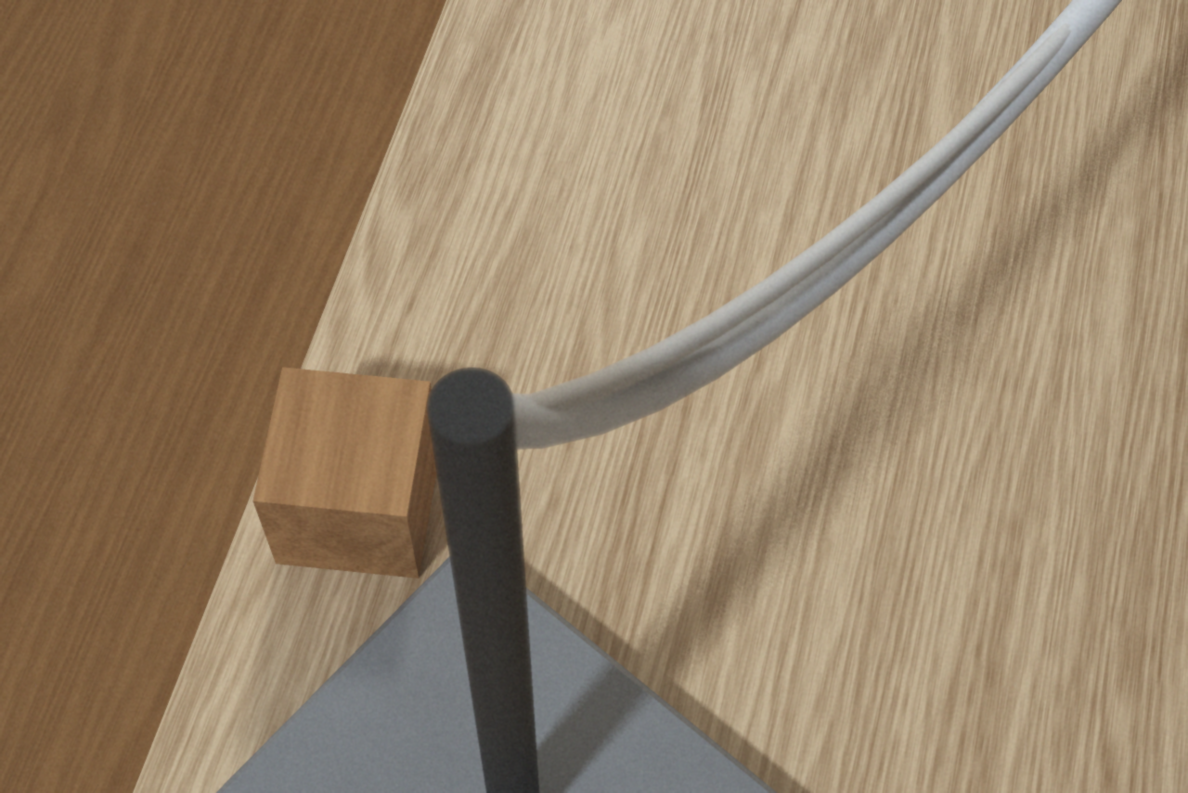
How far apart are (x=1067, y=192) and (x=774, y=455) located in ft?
0.450

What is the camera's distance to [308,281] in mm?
1512

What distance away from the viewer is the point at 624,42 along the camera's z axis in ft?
1.981

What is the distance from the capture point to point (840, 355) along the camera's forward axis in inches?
21.46

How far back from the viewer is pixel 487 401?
0.891 feet

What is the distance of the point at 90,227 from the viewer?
1537 mm

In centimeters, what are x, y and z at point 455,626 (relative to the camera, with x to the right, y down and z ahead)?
(-3.8, 6.2, 48.5)

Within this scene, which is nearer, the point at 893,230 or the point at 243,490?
the point at 893,230

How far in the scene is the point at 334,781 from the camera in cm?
46.4

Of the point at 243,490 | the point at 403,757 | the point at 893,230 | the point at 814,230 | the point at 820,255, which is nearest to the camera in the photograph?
the point at 820,255

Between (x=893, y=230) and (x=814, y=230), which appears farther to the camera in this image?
(x=814, y=230)

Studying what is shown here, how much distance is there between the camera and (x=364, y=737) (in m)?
0.470

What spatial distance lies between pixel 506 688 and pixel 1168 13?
0.379 meters

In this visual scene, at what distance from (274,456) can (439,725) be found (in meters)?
0.084

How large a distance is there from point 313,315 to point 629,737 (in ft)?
3.496

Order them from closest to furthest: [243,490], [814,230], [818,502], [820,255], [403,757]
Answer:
[820,255] < [403,757] < [818,502] < [814,230] < [243,490]

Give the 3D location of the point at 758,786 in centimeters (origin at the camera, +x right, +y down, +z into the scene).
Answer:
(4.3, 10.1, 46.4)

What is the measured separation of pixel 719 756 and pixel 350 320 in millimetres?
179

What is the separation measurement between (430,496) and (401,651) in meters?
0.052

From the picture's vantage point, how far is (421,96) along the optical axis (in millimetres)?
592

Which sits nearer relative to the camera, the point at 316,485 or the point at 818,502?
the point at 316,485

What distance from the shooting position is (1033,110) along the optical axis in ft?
1.939

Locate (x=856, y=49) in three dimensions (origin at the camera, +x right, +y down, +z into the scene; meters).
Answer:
(0.088, -0.117, 0.603)
